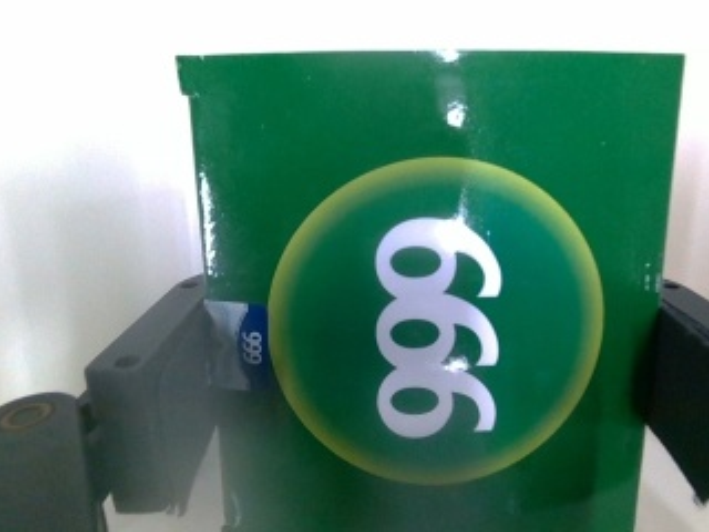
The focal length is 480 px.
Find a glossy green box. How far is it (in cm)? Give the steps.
Location: (435, 185)
Edges: (209, 291), (656, 291)
Apparent size = 656 - 209 = 447 px
Real size ≈ 7.4 cm
Depth = focal length × real size / apparent size = 480 × 7.4 / 447 = 7.9 cm
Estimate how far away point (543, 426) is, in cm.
8.1
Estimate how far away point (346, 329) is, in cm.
7.8
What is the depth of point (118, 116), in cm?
17.8
